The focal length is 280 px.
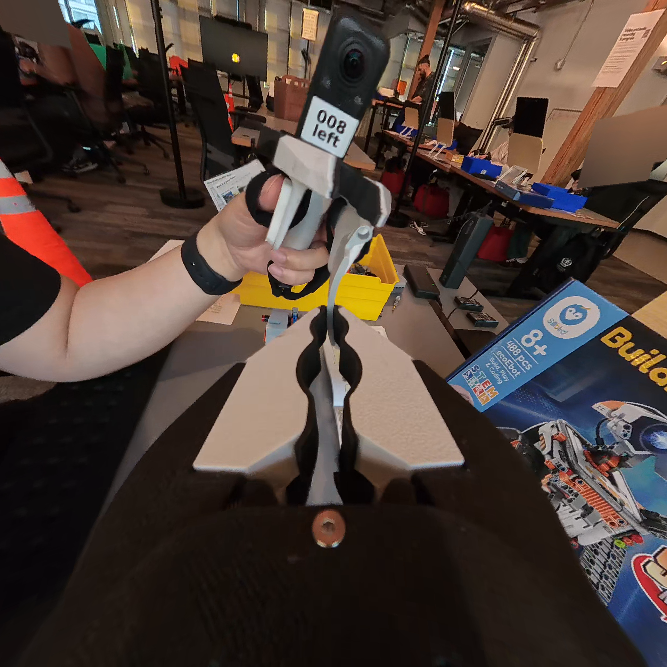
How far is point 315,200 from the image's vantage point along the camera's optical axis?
21.1 cm

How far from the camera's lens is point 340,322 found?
4.73 inches

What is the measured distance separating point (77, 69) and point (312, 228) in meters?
3.587

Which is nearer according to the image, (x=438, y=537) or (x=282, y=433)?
(x=438, y=537)

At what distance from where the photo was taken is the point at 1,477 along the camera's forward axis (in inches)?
9.67

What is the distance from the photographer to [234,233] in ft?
0.786

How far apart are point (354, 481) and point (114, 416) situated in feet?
0.895

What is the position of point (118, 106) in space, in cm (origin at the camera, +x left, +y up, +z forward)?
(202.5, 214.7, 264.2)

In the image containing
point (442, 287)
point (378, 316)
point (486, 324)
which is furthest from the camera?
point (442, 287)

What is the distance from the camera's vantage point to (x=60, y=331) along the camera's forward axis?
0.280 metres

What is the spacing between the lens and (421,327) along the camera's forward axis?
57.3 centimetres

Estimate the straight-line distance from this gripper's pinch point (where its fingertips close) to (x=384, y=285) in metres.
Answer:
0.359

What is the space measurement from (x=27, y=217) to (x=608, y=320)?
1794 mm

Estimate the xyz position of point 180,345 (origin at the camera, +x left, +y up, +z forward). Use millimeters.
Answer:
(231, -18, 422)

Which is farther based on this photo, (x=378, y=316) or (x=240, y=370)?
(x=378, y=316)

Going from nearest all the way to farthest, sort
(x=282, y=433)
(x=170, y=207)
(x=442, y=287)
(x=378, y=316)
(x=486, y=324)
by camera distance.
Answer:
(x=282, y=433), (x=378, y=316), (x=486, y=324), (x=442, y=287), (x=170, y=207)

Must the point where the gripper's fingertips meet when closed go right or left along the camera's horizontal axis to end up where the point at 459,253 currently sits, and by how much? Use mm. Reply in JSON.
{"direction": "right", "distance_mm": 302}

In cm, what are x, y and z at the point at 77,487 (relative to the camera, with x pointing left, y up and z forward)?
(23.0, -13.8, 25.1)

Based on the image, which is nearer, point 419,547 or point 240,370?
point 419,547

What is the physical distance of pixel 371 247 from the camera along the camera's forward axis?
655mm

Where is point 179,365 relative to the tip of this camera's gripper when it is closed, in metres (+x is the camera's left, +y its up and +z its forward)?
(0.216, -0.058, 0.241)

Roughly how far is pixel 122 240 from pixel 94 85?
161.3cm

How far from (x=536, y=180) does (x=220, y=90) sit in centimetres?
557.6

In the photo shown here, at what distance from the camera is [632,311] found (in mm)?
2631

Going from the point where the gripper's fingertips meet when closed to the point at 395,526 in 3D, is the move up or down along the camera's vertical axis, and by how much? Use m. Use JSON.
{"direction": "down", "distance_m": 0.048}

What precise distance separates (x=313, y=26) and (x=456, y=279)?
6.701 metres

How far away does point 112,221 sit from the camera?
83.81 inches
